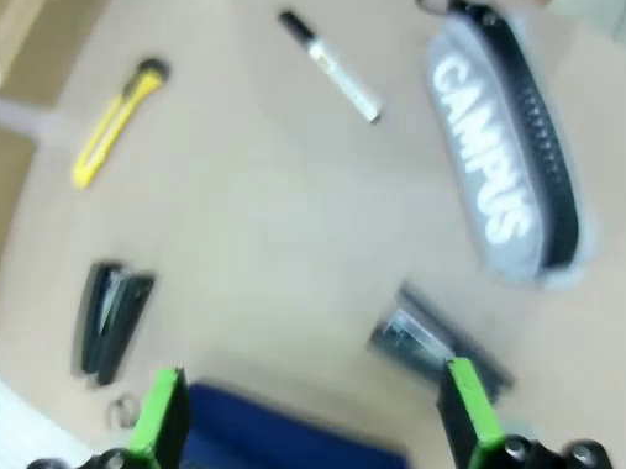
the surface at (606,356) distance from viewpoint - 32.7 cm
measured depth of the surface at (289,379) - 36.7 cm
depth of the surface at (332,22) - 38.7 cm
